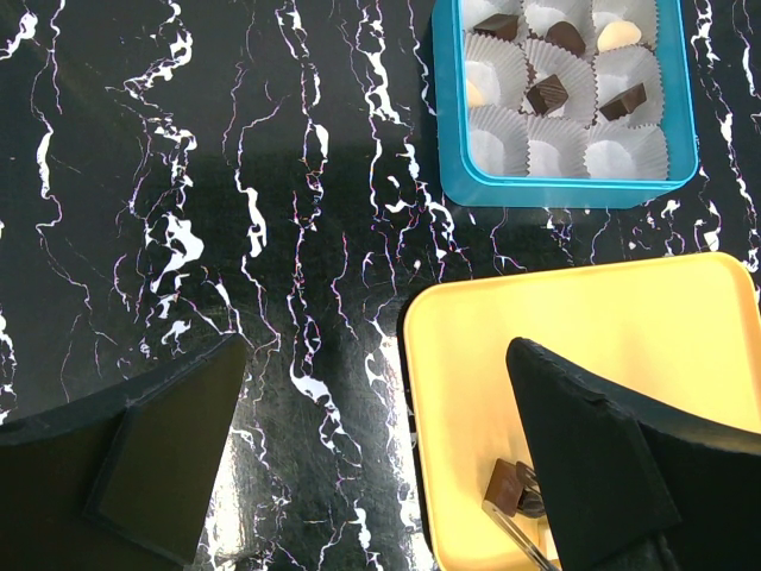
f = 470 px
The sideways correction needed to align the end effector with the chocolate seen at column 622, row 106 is 19.7 cm to the right.
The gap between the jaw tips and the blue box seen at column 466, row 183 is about 21.7 cm.
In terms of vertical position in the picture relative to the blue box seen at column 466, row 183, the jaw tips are further down.
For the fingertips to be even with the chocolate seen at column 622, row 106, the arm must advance 27.9 cm.
